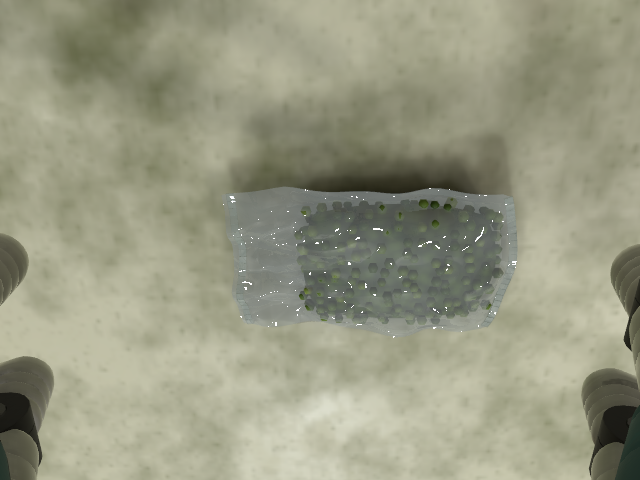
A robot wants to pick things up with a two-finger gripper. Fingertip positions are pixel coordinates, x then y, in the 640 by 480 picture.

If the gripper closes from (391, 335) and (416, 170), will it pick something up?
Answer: Yes

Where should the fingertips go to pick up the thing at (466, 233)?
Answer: [[397, 167], [398, 338]]

